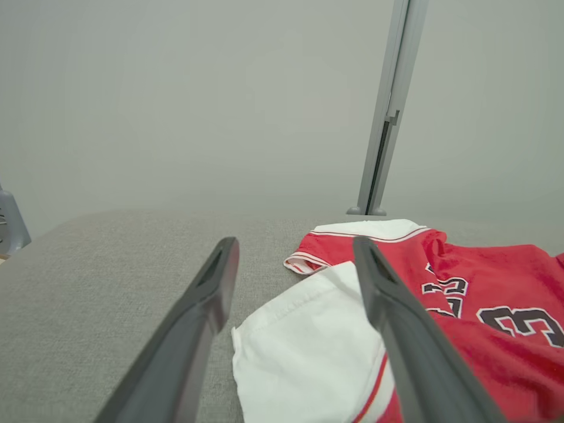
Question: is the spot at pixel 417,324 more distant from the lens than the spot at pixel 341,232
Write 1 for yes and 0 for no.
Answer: 0

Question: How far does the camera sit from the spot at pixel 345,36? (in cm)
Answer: ~64.1 cm

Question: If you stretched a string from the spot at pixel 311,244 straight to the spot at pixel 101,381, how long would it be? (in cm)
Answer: ~23.4 cm

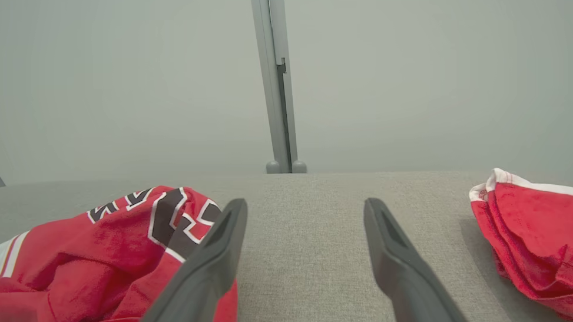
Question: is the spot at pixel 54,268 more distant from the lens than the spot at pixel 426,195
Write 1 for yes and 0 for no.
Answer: 0

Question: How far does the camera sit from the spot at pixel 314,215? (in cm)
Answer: ~34.5 cm

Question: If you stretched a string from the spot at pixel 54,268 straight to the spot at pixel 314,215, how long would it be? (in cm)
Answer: ~24.4 cm

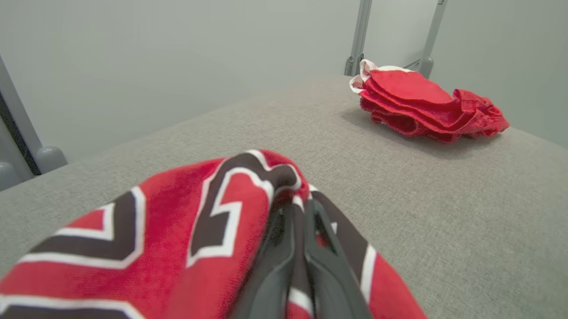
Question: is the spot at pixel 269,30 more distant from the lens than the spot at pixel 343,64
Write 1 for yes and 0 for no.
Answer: 0

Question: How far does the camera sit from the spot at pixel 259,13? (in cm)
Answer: ~77.0 cm

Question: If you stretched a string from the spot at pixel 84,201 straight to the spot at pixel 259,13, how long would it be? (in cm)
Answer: ~66.7 cm

